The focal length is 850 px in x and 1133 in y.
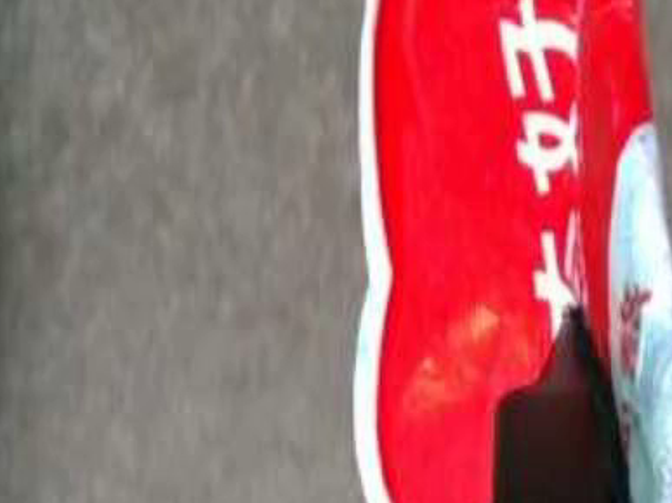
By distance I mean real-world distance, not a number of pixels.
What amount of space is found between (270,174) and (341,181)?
0.022 m

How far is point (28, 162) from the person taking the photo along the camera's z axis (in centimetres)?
29.9

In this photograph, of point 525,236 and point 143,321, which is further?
point 143,321

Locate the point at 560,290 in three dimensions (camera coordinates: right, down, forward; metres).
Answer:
(0.040, 0.005, 0.148)

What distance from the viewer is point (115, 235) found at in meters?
0.291

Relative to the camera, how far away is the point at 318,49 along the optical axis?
0.897 feet

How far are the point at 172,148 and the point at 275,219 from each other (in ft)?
0.117

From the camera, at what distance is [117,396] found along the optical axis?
0.960 ft

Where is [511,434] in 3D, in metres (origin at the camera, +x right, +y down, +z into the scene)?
(0.024, 0.019, 0.114)

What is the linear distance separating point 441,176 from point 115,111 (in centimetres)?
15.7

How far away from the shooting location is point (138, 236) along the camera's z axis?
28.9 cm

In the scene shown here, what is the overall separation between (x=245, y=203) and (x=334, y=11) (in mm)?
52

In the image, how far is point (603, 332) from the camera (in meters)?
0.124

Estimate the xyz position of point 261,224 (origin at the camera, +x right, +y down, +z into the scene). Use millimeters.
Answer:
(-22, -6, 278)

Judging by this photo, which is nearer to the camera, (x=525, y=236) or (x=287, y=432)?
(x=525, y=236)

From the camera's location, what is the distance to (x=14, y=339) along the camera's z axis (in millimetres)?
302

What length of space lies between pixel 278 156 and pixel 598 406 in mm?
173

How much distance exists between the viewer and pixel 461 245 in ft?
0.515

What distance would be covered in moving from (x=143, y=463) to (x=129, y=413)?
0.013 m

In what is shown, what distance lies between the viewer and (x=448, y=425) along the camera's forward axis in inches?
6.30
